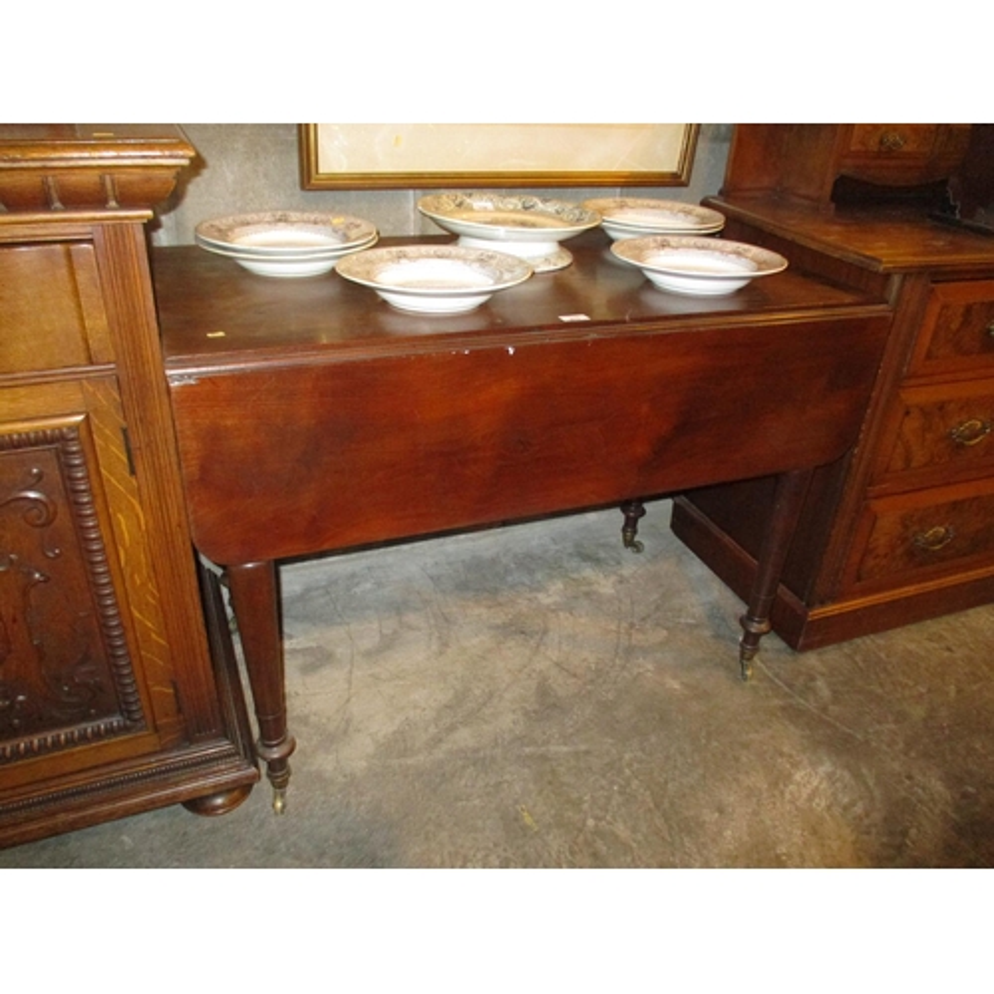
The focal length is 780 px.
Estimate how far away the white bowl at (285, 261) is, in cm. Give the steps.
Endpoints: (196, 239), (372, 246)
Actual size ~ 28.4 cm
Size in pixels = sqrt((372 - 196)**2 + (246 - 239)**2) = 176 px
Distance = focal length * actual size / size in pixels = 780 * 28.4 / 176 = 125.9 cm
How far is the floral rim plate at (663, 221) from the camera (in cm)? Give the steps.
Endpoints: (600, 218), (725, 219)
Actual size ~ 25.9 cm
Size in pixels = sqrt((725 - 600)**2 + (219 - 218)**2) = 125 px
Distance = focal length * actual size / size in pixels = 780 * 25.9 / 125 = 161.6 cm
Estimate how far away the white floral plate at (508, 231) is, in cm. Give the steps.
Endpoints: (420, 197), (597, 226)
Actual size ~ 32.8 cm
Size in pixels = sqrt((597 - 420)**2 + (226 - 197)**2) = 179 px
Distance = focal length * actual size / size in pixels = 780 * 32.8 / 179 = 142.9 cm
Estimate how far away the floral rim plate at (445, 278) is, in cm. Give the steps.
Endpoints: (335, 271), (532, 271)
Actual size ~ 31.5 cm
Size in pixels = 532 - 335 = 197 px
Distance = focal length * actual size / size in pixels = 780 * 31.5 / 197 = 124.7 cm
